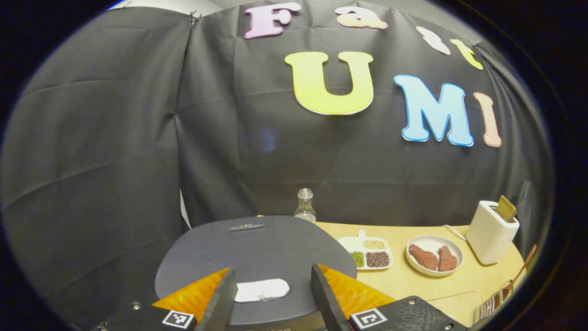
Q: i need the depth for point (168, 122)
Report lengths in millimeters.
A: 706
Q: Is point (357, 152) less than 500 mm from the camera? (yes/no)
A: no
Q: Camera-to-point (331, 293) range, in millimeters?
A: 96
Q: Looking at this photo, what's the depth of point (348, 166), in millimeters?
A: 678
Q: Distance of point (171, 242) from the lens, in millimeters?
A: 661
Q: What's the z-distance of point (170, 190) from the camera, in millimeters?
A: 704
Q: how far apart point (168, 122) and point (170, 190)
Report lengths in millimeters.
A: 366
